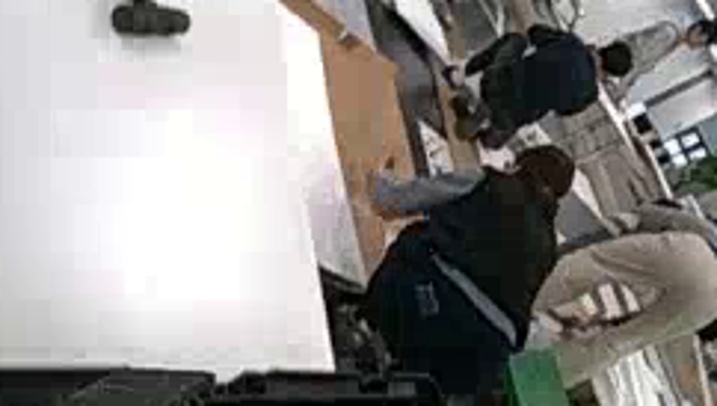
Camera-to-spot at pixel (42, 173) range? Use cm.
42.4 cm.

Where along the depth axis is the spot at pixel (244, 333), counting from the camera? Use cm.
Around 49.9 cm.

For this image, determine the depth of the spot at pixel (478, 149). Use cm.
Roughly 373.6 cm.

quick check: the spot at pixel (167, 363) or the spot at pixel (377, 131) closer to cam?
Pretty sure it's the spot at pixel (167, 363).

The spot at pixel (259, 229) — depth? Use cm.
I'd estimate 56.9 cm.

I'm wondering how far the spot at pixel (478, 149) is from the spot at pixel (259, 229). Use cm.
About 328.3 cm apart.

